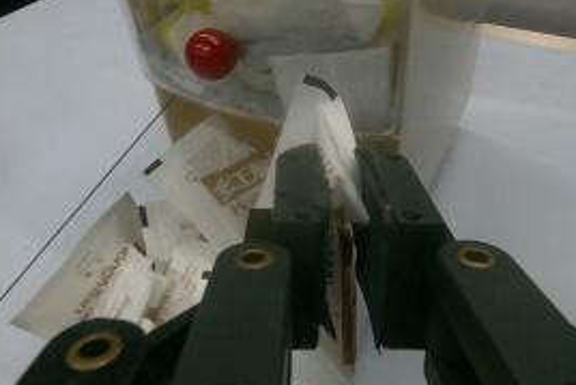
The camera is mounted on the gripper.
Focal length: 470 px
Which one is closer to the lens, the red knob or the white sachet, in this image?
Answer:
The white sachet
